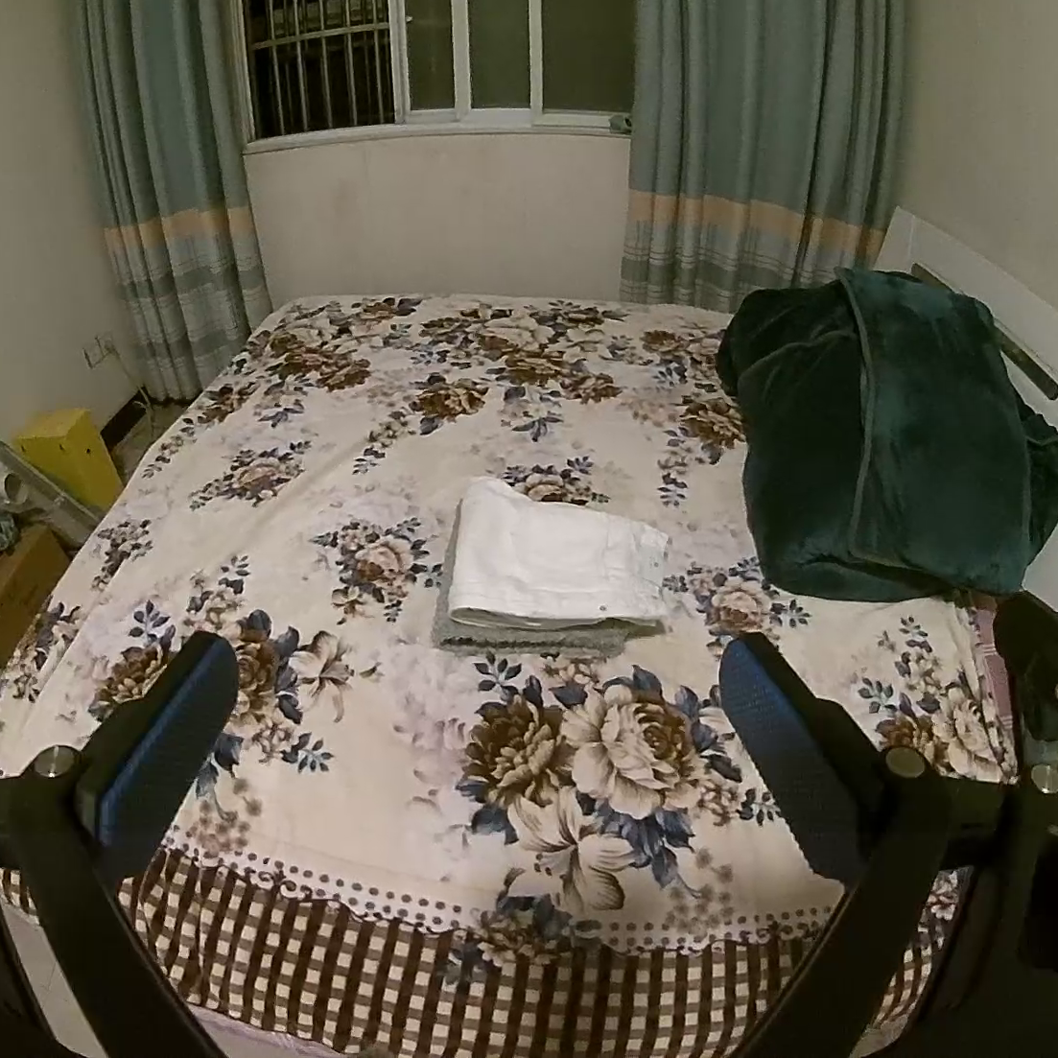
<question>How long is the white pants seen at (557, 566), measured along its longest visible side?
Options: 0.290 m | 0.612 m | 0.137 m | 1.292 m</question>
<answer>0.290 m</answer>
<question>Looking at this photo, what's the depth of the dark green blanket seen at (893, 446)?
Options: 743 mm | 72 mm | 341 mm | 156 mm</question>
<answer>743 mm</answer>
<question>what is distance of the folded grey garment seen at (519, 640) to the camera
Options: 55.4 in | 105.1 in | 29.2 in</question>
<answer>29.2 in</answer>
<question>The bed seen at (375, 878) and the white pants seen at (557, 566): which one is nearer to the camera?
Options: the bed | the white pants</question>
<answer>the bed</answer>
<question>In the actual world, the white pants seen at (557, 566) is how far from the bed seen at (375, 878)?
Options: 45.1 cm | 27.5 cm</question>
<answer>45.1 cm</answer>
